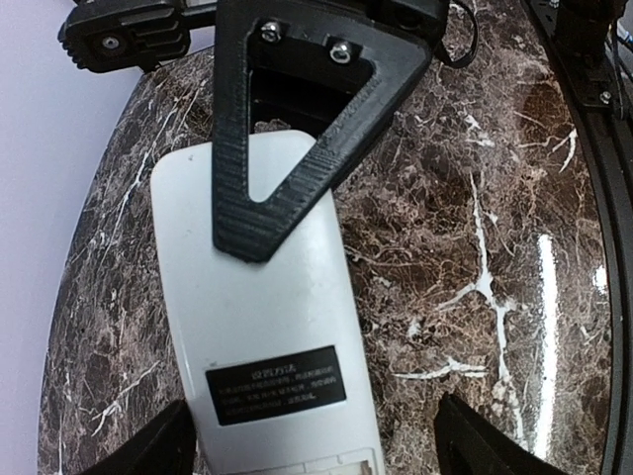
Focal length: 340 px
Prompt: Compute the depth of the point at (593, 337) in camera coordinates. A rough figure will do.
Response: About 19 centimeters from the camera.

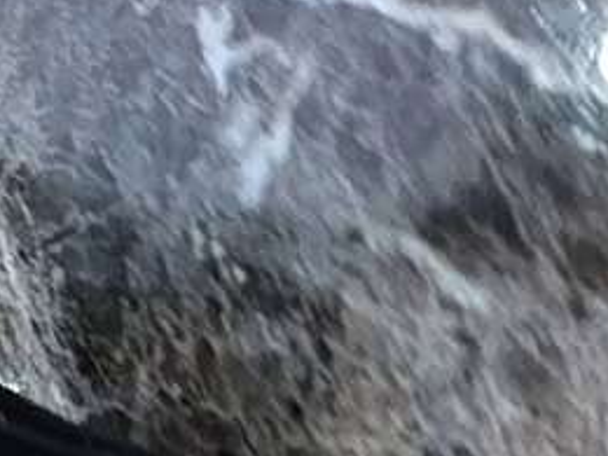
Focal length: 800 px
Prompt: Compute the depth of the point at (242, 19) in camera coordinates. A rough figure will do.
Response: About 15 centimeters from the camera.

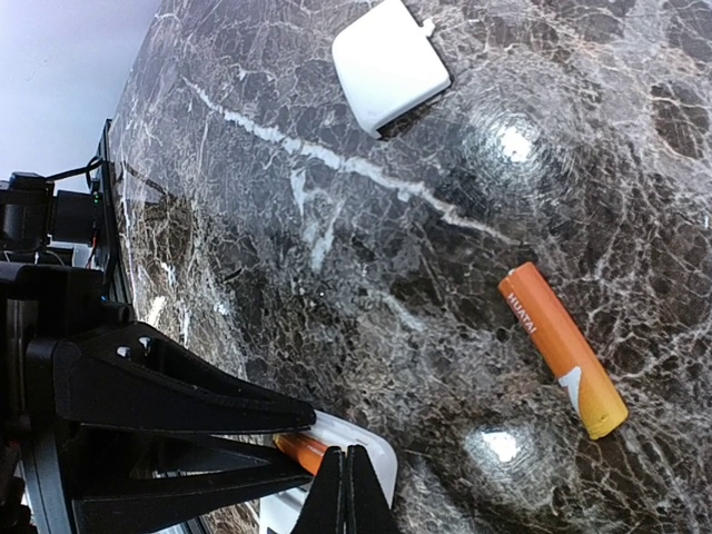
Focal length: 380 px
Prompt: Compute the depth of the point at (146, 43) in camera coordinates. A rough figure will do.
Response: About 39 centimeters from the camera.

